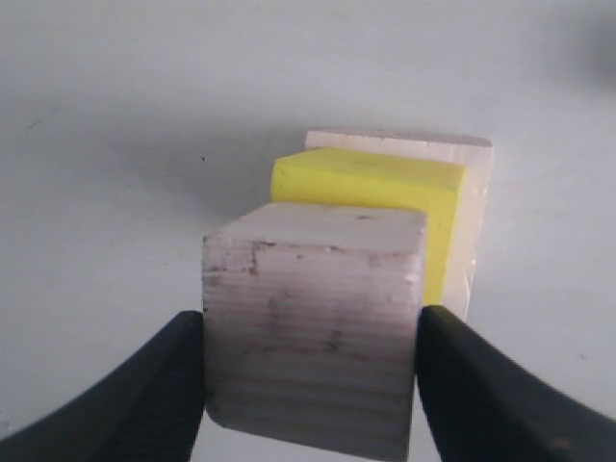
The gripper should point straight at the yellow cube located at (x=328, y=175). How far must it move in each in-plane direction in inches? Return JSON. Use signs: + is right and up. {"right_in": 0.2, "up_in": 1.3}
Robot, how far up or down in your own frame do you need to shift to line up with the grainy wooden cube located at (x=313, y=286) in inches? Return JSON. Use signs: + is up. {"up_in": 0.9}
